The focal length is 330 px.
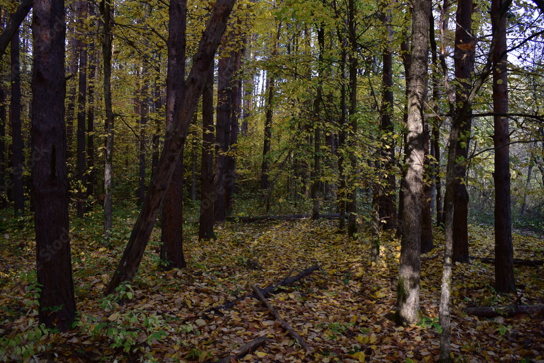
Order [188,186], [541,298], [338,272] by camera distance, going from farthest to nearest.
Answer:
[188,186] > [338,272] > [541,298]

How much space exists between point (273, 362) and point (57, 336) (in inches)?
112

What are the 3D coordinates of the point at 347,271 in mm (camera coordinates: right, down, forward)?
(1914, 2282, 8280)

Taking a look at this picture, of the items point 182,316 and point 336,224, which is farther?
point 336,224

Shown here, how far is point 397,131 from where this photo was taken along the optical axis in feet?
27.5

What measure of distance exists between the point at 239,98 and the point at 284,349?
14.6 meters

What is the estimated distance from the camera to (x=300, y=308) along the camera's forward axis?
6.14 meters

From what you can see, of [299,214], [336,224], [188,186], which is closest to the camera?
[336,224]

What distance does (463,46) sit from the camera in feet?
12.8

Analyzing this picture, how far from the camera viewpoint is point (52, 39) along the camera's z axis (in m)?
4.29

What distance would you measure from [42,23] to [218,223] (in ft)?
34.6

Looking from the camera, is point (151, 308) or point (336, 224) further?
point (336, 224)

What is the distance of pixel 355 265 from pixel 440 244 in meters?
3.55

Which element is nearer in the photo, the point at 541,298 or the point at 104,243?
the point at 541,298

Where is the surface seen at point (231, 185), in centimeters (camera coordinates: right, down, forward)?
(-209, 22, 1725)

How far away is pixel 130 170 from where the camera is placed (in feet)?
79.5

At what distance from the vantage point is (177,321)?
5.18 meters

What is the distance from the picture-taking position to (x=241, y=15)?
1012 cm

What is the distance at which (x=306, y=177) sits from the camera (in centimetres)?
1935

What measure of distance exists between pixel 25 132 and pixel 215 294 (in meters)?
23.9

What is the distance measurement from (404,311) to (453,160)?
8.63 feet

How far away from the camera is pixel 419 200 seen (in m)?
5.30

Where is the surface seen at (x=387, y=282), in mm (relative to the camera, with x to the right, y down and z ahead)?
(2592, 2264, 7262)
